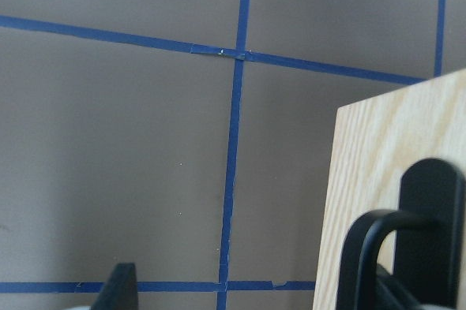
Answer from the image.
What offset, measured in the gripper's frame, separates the fingertips from the handle @ (363,273) (mm)?

41 mm right / 12 mm up / 23 mm back

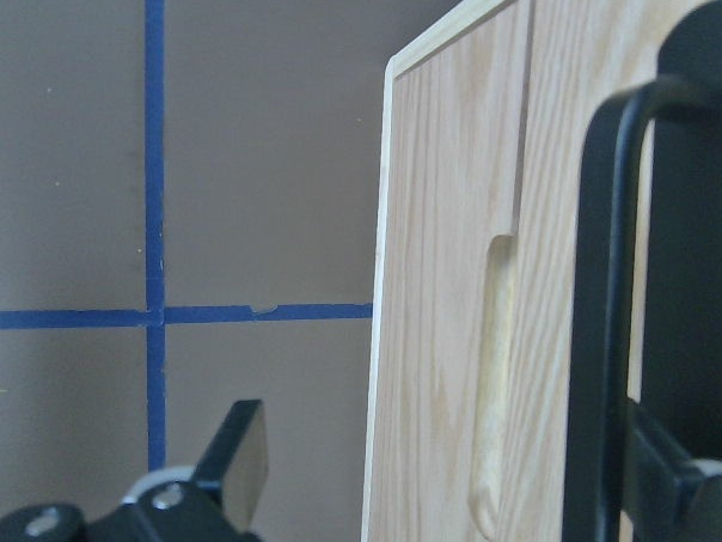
What offset, measured in the gripper's frame, separates the fingertips from the handle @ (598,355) (mm)?

36 mm right / 28 mm up / 26 mm back

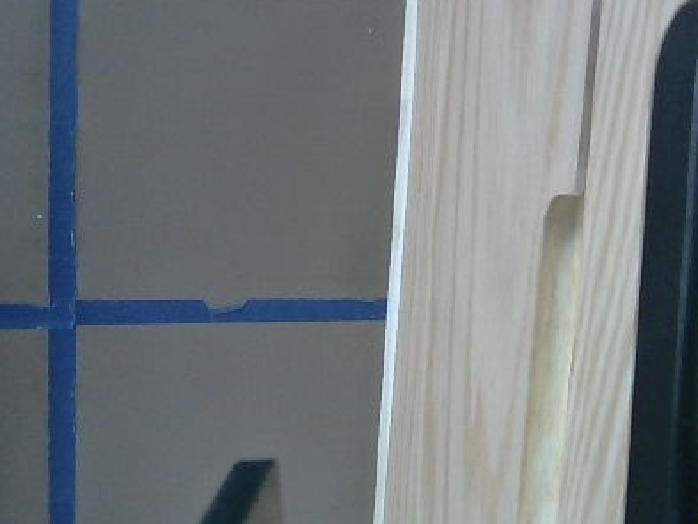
What offset, measured in the gripper's frame, separates the fingertips from the black bar handle @ (677,395) (mm)?

22 mm right / 26 mm up / 23 mm back

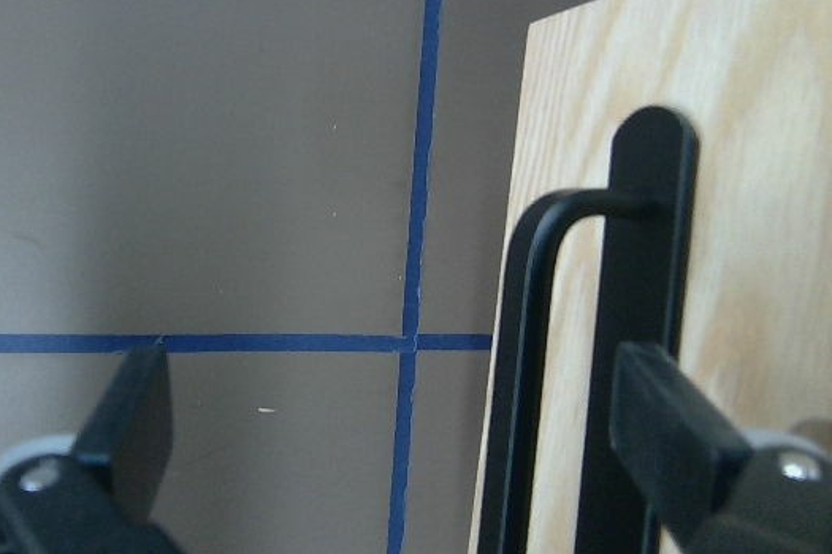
What offset, measured in the gripper's frame, separates the fingertips from the handle @ (531,412) (mm)?

35 mm right / 19 mm down / 17 mm forward

